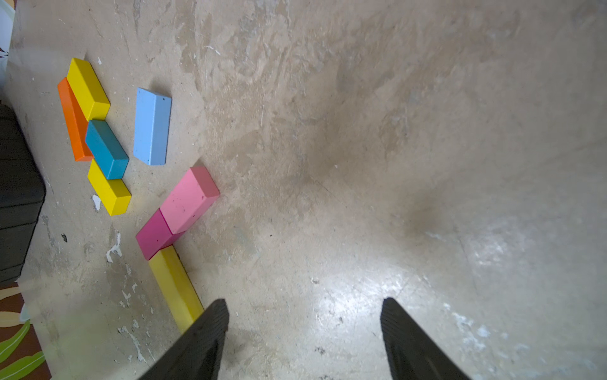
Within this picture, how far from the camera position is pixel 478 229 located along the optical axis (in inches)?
4.23

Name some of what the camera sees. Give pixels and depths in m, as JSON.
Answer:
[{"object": "floor", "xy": [394, 165], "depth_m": 0.121}]

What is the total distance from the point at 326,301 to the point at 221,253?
10.1 centimetres

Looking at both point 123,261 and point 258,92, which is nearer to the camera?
point 258,92

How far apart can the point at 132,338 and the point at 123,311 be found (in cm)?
3.7

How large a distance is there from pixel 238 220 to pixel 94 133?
8.00 inches

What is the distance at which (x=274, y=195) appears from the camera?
160mm

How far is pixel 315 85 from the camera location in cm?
13.4

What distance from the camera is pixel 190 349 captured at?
68 millimetres

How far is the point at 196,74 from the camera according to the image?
0.581 feet

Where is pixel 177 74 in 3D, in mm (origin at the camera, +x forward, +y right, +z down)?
(188, -110, -93)

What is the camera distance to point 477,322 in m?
0.113

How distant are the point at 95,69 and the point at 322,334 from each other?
35.2 cm

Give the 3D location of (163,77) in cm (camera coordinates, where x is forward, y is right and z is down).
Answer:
(19.5, -12.6, -9.5)

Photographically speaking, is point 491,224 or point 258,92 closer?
point 491,224

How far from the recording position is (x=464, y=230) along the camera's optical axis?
0.361 feet

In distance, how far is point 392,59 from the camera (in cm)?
11.4

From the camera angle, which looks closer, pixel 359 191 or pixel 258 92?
pixel 359 191
